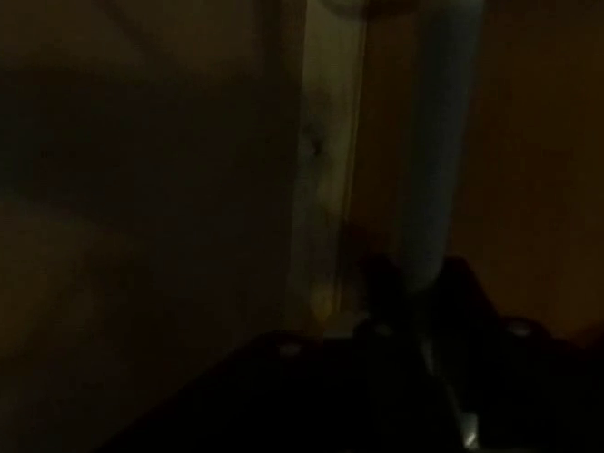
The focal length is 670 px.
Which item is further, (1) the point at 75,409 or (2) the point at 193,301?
(2) the point at 193,301

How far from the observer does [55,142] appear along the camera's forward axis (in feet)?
0.775

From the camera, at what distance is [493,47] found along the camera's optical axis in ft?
0.964

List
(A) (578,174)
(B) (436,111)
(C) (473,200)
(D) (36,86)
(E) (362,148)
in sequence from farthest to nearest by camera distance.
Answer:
(E) (362,148) > (C) (473,200) > (A) (578,174) > (D) (36,86) > (B) (436,111)

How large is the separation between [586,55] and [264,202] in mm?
153

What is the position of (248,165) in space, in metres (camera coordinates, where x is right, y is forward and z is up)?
(-0.025, 0.305, 0.028)

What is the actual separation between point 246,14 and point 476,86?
108mm

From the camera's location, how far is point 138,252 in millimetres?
273

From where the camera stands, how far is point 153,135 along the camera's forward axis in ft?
0.867

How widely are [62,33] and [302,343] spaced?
0.161 meters

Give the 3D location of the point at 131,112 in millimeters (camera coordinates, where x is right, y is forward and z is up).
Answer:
(-65, 254, 44)

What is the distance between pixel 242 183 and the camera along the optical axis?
1.000 ft

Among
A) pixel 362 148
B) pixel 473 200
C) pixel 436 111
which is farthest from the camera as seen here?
pixel 362 148

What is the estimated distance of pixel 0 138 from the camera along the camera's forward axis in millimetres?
223

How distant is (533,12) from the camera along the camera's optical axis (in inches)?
11.00

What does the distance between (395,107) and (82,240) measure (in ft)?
0.542

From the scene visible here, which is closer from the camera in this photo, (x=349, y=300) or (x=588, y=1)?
(x=588, y=1)

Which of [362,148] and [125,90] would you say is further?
[362,148]

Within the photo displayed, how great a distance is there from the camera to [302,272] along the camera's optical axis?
1.144 feet

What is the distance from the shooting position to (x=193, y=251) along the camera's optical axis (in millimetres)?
294

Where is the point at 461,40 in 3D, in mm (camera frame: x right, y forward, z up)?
(31, 129, 36)

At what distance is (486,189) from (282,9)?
0.123 m

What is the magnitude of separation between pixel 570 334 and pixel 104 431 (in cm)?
20.4
